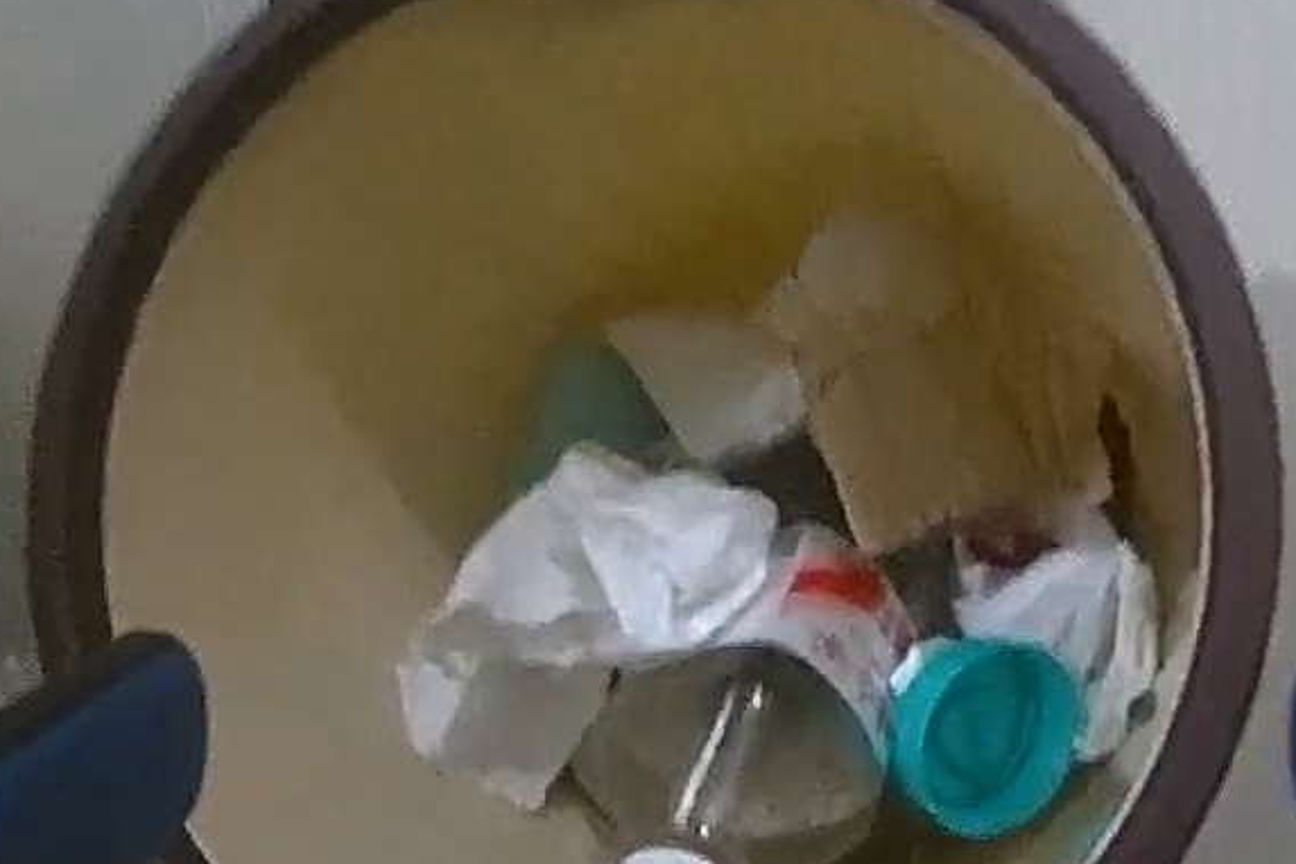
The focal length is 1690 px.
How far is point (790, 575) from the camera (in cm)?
40.5
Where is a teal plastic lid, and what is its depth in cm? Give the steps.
Location: (982, 722)
Edges: (974, 839), (994, 640)
Size in pixels = √((994 - 974)² + (839 - 640)²) = 200 px
Physical size ≈ 5.0 cm
Distance from the camera = focal length · physical size / size in pixels = 1690 · 5.0 / 200 = 42.2 cm
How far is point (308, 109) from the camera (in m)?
0.351
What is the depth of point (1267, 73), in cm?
54.1
